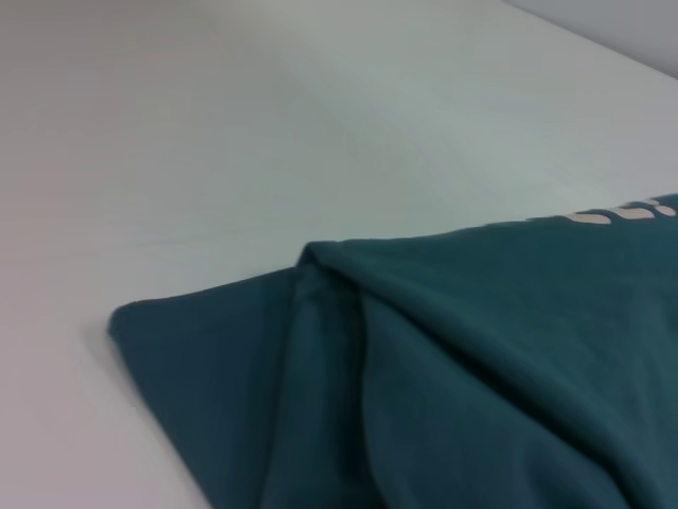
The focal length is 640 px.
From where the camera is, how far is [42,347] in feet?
0.923

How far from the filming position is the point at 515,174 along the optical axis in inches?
20.78

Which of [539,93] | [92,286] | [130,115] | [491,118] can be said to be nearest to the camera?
[92,286]

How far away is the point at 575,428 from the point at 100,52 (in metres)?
0.519

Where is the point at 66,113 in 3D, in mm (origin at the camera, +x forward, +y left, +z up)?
(475, 194, 106)

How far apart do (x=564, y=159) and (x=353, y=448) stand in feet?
1.357

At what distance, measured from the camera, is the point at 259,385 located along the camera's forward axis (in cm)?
27.5

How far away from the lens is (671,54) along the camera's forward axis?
909 mm

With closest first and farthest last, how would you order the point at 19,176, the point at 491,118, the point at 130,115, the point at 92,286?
the point at 92,286 → the point at 19,176 → the point at 130,115 → the point at 491,118

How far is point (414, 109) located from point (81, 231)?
359 mm

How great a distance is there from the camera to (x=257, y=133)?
50.8cm

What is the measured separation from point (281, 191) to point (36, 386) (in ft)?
0.705

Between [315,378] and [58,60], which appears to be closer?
[315,378]

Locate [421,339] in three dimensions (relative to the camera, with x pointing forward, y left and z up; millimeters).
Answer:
(279, -38, -35)

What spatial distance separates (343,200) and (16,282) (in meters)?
0.209

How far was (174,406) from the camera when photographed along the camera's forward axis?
0.260 meters

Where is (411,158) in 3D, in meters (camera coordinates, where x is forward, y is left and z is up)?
(0.518, -0.064, 0.081)

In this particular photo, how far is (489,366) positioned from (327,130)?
1.016 ft

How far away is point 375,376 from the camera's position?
0.851ft

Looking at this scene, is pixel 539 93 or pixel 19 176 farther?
pixel 539 93

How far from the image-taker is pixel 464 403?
25.1 cm

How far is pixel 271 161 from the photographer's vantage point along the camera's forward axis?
0.469m

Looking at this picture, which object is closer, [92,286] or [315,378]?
[315,378]
